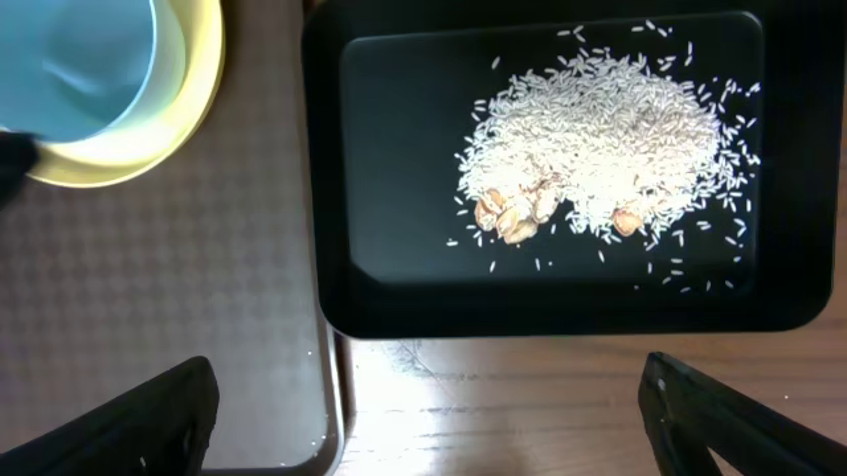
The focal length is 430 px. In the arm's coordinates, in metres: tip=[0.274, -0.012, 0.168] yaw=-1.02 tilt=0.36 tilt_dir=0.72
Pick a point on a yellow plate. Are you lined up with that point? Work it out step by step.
Yellow plate: at (101, 160)
Where the gripper would land: (439, 271)
Error right in the image ≈ -0.219 m
Error up in the image ≈ 0.071 m
Image right, in the arm's axes = (cos(yaw), sin(yaw)) = (cos(-1.02), sin(-1.02)) = (0.523, -0.852)
Image up, in the arm's axes = (-sin(yaw), cos(yaw)) = (0.852, 0.523)
Move = error right · image right + error up · image up = -0.219 · (0.523, -0.852) + 0.071 · (0.852, 0.523) = (-0.054, 0.224) m
Goal = tip + move = (0.274, -0.012) + (-0.054, 0.224) = (0.220, 0.212) m
Length of the move = √((-0.054)² + 0.224²) = 0.230 m
Lined up (within 0.02 m)? 0.230 ≥ 0.02, so no
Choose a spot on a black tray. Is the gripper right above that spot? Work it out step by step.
Black tray: at (399, 54)
Where the gripper would land: (439, 271)
Error right in the image ≈ -0.024 m
Error up in the image ≈ 0.133 m
Image right, in the arm's axes = (cos(yaw), sin(yaw)) = (cos(-1.02), sin(-1.02)) = (0.523, -0.852)
Image up, in the arm's axes = (-sin(yaw), cos(yaw)) = (0.852, 0.523)
Move = error right · image right + error up · image up = -0.024 · (0.523, -0.852) + 0.133 · (0.852, 0.523) = (0.101, 0.090) m
Goal = tip + move = (0.274, -0.012) + (0.101, 0.090) = (0.375, 0.078) m
Length of the move = √(0.101² + 0.090²) = 0.135 m
Lined up (within 0.02 m)? 0.135 ≥ 0.02, so no
